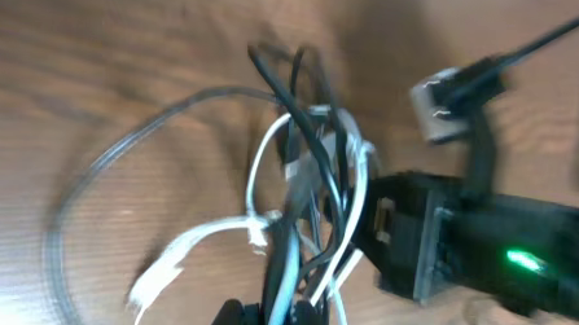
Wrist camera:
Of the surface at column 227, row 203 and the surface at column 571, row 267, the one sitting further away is the surface at column 227, row 203.
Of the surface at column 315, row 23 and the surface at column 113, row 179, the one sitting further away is the surface at column 315, row 23.
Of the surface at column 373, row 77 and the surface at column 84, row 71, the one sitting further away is the surface at column 373, row 77.
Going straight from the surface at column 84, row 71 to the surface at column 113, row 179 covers 6.3 cm.
